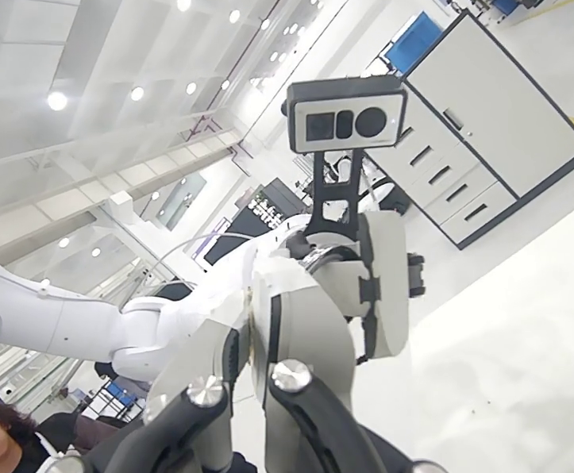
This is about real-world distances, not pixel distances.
1. Please compute the straight-line distance between the spot at pixel [363, 122] and the spot at pixel [292, 74].
6518 millimeters
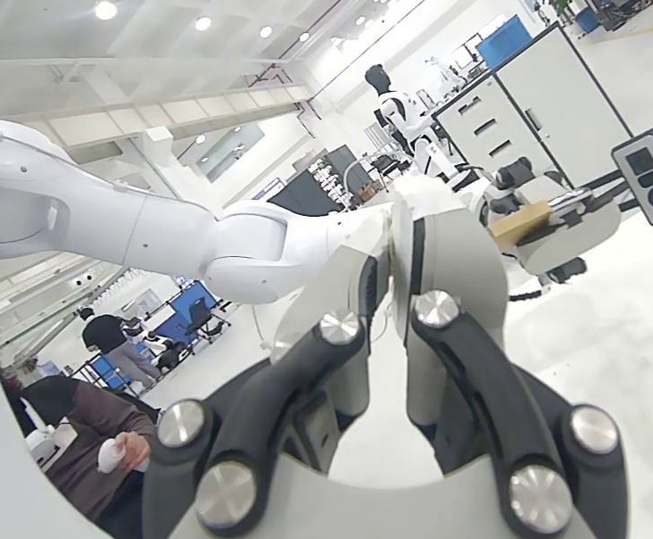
2. Please compute the straight-line distance between the spot at pixel [538, 114] and the spot at pixel [233, 51].
4616 millimeters
